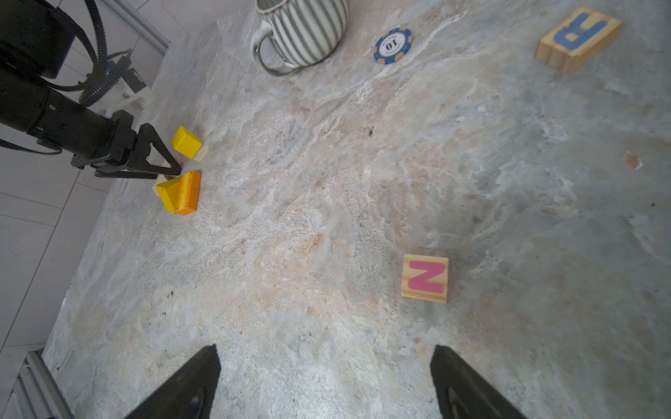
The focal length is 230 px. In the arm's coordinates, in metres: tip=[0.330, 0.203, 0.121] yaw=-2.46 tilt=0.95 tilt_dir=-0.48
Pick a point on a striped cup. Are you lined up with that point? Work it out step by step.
Striped cup: at (301, 29)
Going straight down, the gripper lands at: (387, 342)
Error right in the picture ≈ -0.043 m
Error up in the picture ≈ 0.288 m
Picture right, in the arm's axes = (cos(yaw), sin(yaw)) = (cos(-2.46), sin(-2.46)) = (-0.777, -0.630)
Picture up, in the arm's axes = (-sin(yaw), cos(yaw)) = (0.630, -0.777)
Move = error right × picture right + error up × picture up = -0.043 × (-0.777, -0.630) + 0.288 × (0.630, -0.777) = (0.215, -0.197) m
New position = tip + move = (0.330, 0.203) + (0.215, -0.197) = (0.545, 0.006) m
Length of the move = √(0.215² + (-0.197)²) = 0.292 m
Lined up (within 0.02 m)? 0.292 ≥ 0.02, so no
